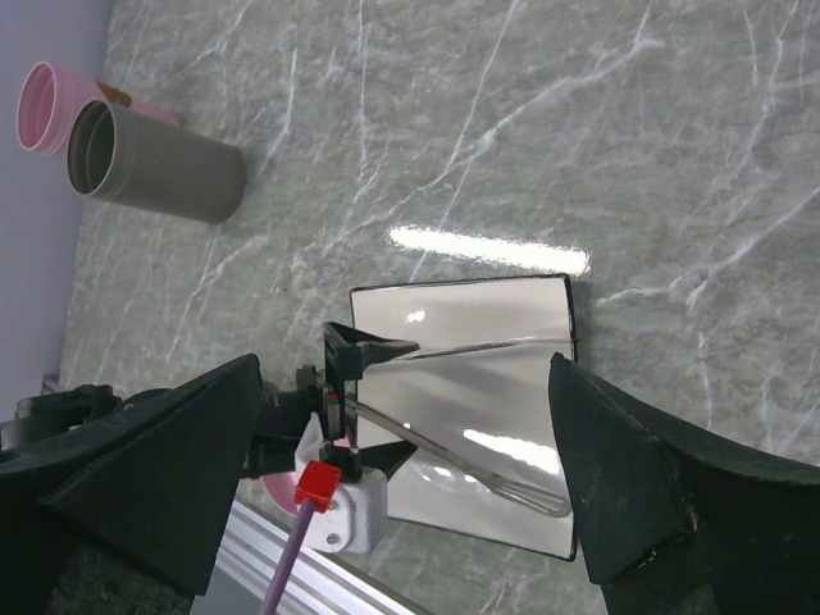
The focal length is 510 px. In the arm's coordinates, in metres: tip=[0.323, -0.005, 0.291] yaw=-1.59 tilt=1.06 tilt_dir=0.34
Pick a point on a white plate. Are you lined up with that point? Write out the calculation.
White plate: pixel (479, 402)
Going straight down, the gripper lands at: (611, 353)
Gap right in the image ≈ -0.105 m
Gap up in the image ≈ -0.043 m
Image right, in the arm's axes = (cos(yaw), sin(yaw)) = (cos(-1.59), sin(-1.59)) = (-0.019, -1.000)
Image up, in the arm's axes = (-sin(yaw), cos(yaw)) = (1.000, -0.019)
Move = gap right × image right + gap up × image up = -0.105 × (-0.019, -1.000) + (-0.043) × (1.000, -0.019) = (-0.041, 0.106) m
Target = tip + move = (0.323, -0.005) + (-0.041, 0.106) = (0.282, 0.101) m
Distance to move = √((-0.041)² + 0.106²) = 0.114 m
Lined up (within 0.02 m)? 0.114 ≥ 0.02, so no
